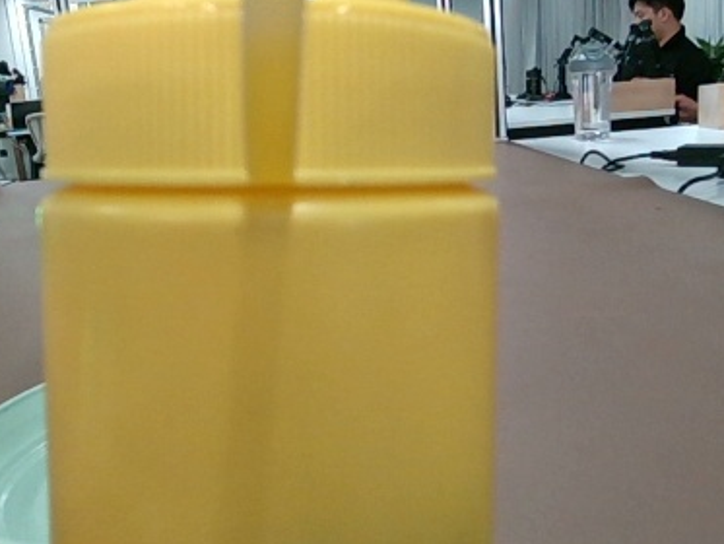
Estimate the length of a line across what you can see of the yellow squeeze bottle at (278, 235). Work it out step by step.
True size ≈ 5.2 cm
Endpoints: (43, 235), (493, 235)
Apparent size = 493 - 43 = 450 px
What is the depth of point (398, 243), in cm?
7.9
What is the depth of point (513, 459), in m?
0.32
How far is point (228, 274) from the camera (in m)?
0.07
